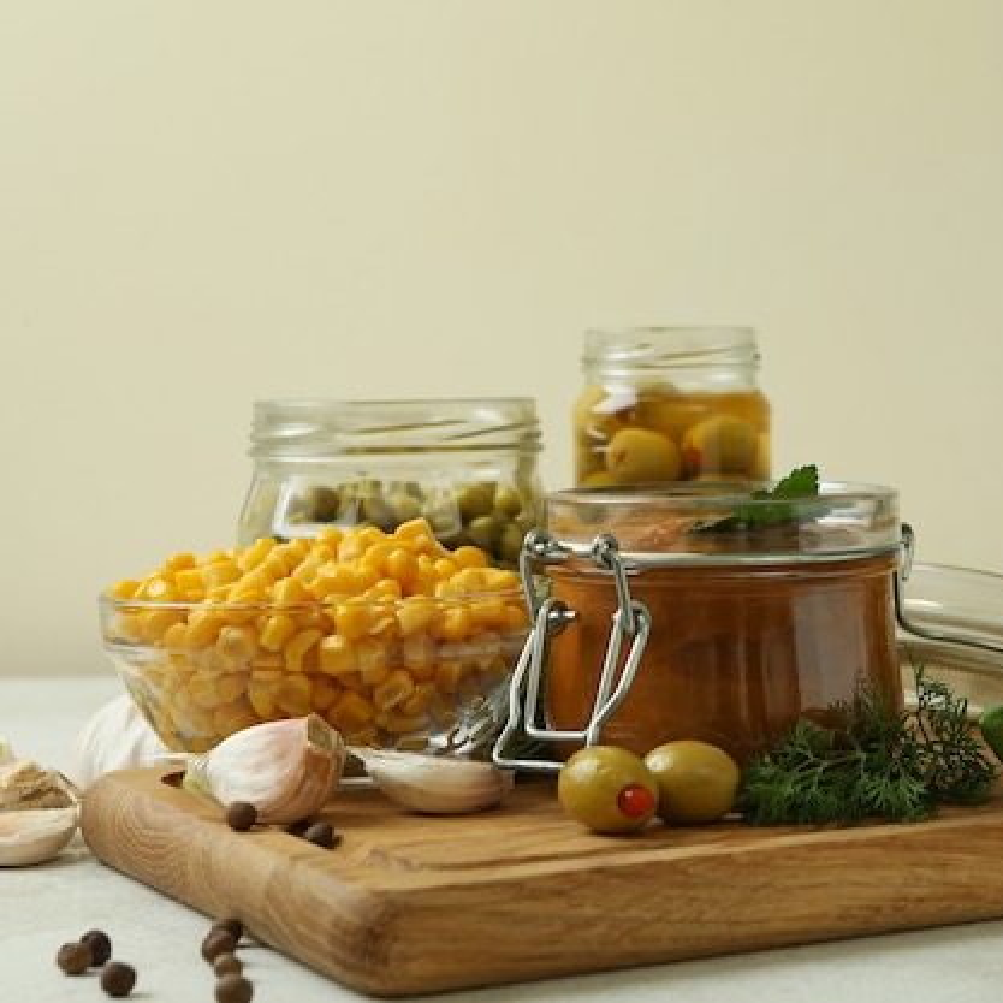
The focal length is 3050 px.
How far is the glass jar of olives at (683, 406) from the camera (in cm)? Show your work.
Edges: (573, 413), (770, 413)
Real size ≈ 6.6 cm
Size in pixels = 770 - 573 = 197 px
Distance from the camera = focal length * real size / size in pixels = 3050 * 6.6 / 197 = 102.2 cm
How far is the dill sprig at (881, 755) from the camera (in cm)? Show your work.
Edges: (738, 813), (976, 724)
Real size ≈ 6.6 cm
Size in pixels = sqrt((976 - 738)^2 + (813 - 724)^2) = 254 px
Distance from the camera = focal length * real size / size in pixels = 3050 * 6.6 / 254 = 79.3 cm
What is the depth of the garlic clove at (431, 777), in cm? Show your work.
Edges: (351, 756), (512, 774)
Real size ≈ 4.2 cm
Size in pixels = sqrt((512 - 351)^2 + (774 - 756)^2) = 162 px
Distance from the camera = focal length * real size / size in pixels = 3050 * 4.2 / 162 = 79.1 cm
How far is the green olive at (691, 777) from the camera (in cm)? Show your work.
Edges: (647, 768), (740, 769)
Real size ≈ 2.3 cm
Size in pixels = sqrt((740 - 647)^2 + (769 - 768)^2) = 93 px
Distance from the camera = focal length * real size / size in pixels = 3050 * 2.3 / 93 = 75.4 cm
